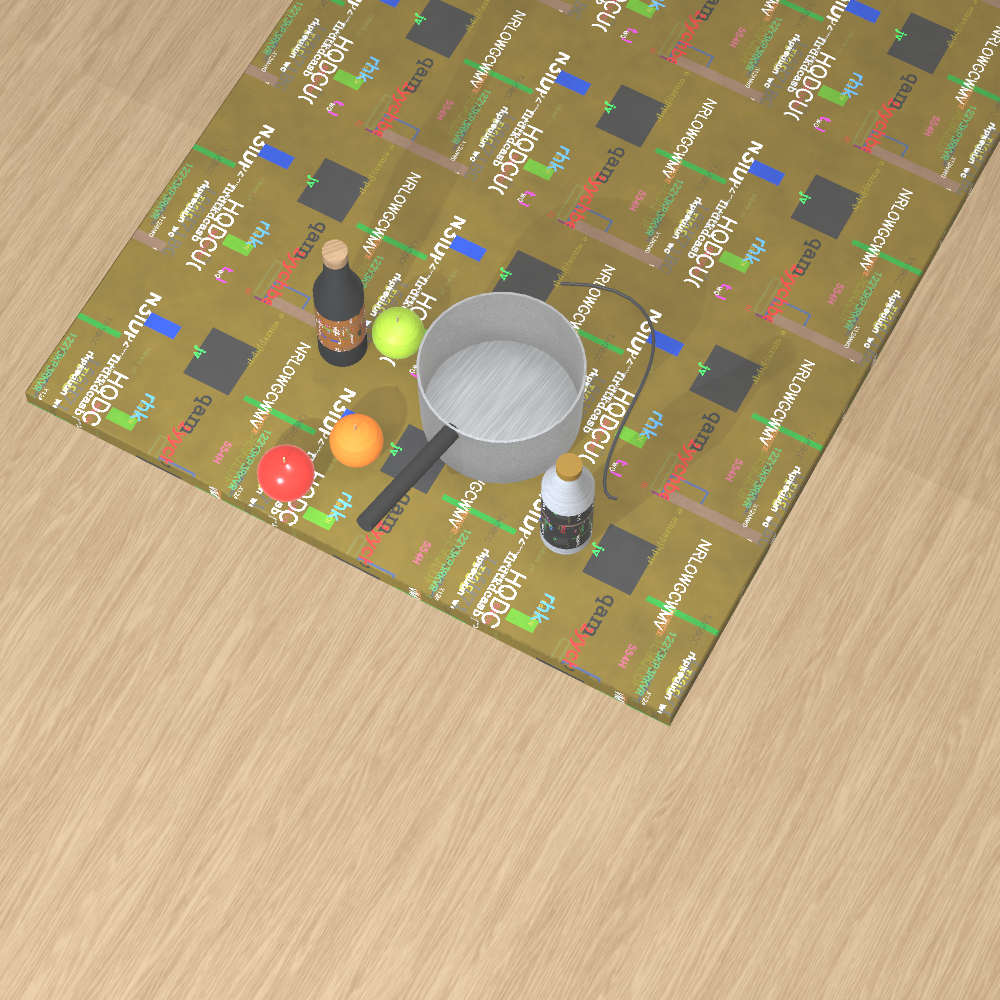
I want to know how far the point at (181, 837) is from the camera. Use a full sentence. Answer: The point at (181, 837) lies at roughly 15.5 feet from the camera.
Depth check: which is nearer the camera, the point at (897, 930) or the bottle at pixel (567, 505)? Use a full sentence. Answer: Between the point at (897, 930) and the bottle at pixel (567, 505), the one that comes first in depth is the bottle at pixel (567, 505).
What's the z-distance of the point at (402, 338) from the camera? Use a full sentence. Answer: As far as I can tell, the point at (402, 338) is 13.1 feet from the camera.
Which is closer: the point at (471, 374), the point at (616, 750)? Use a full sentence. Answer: In the depth comparison of the point at (471, 374) and the point at (616, 750), the closer one is the point at (471, 374).
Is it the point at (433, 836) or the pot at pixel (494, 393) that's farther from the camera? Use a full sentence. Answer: When the point at (433, 836) and the pot at pixel (494, 393) are compared by camera distance, the farther is the point at (433, 836).
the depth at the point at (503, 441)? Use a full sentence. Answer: In camera coordinates, the point at (503, 441) has a depth of 12.7 feet.
